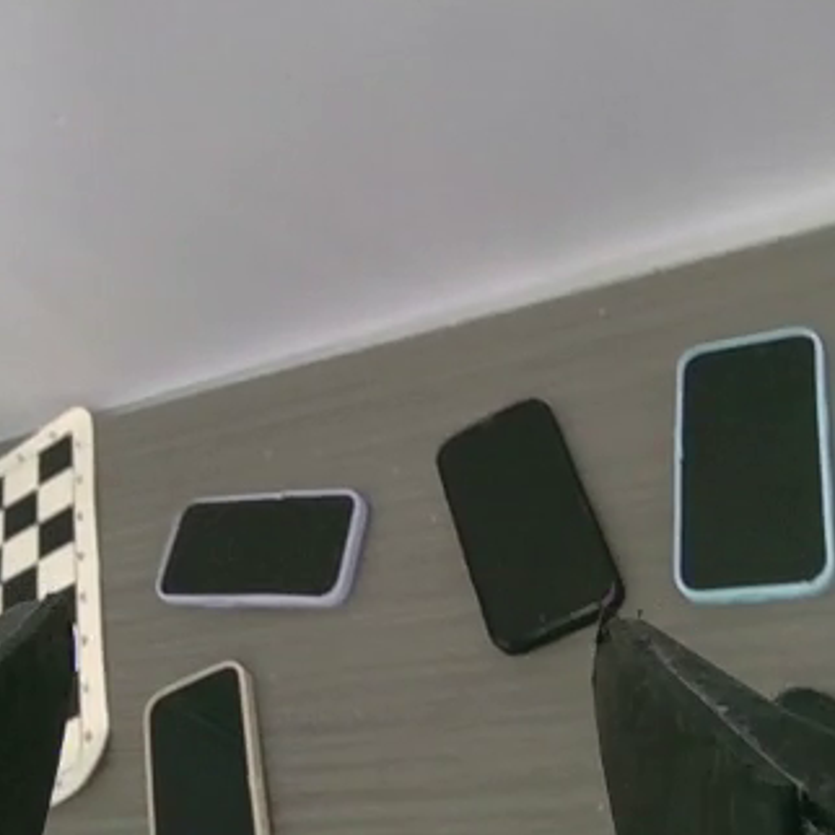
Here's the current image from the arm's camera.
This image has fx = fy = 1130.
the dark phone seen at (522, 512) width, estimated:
8 centimetres
